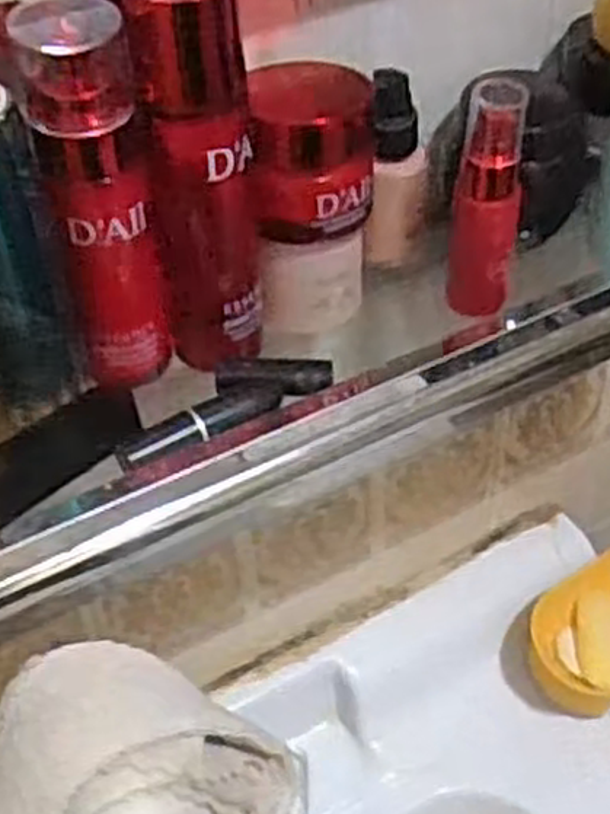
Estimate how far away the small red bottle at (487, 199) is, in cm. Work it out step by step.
Opposite edges: (498, 77), (476, 320)
Real size: about 10.7 cm
Size in the image = sqrt((498 - 476)^2 + (320 - 77)^2) = 244 px
Focal length: about 1070 px
Depth = focal length * real size / size in the image = 1070 * 10.7 / 244 = 46.9 cm
